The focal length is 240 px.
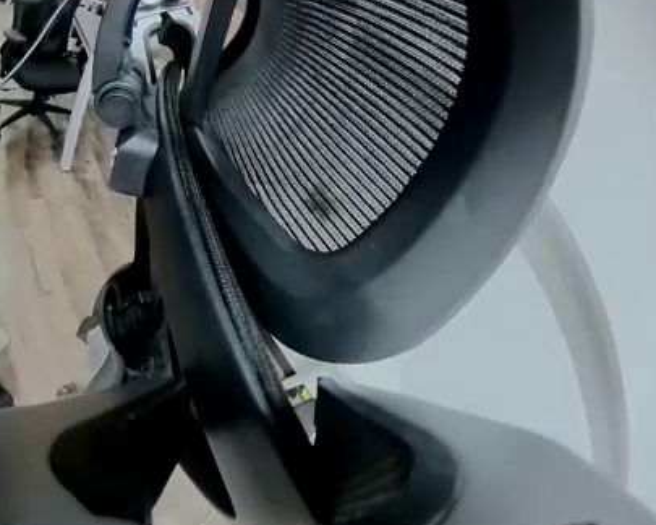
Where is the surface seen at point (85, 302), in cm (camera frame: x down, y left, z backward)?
(17.6, 99.4, -69.3)

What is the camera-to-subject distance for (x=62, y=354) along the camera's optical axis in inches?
20.87

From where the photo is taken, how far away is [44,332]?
0.503 meters

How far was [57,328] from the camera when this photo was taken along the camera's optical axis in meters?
0.553

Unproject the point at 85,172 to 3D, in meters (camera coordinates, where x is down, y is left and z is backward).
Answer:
(-0.568, 1.426, -0.959)

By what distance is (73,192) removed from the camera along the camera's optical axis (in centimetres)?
84.9

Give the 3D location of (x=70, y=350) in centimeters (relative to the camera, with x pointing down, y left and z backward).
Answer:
(34.9, 93.3, -56.1)

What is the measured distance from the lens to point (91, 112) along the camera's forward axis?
1199 mm

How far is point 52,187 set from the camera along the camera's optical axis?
749mm

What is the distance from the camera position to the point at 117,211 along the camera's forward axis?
3.412ft

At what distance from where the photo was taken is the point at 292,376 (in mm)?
1432

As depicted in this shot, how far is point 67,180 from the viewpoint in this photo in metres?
0.838
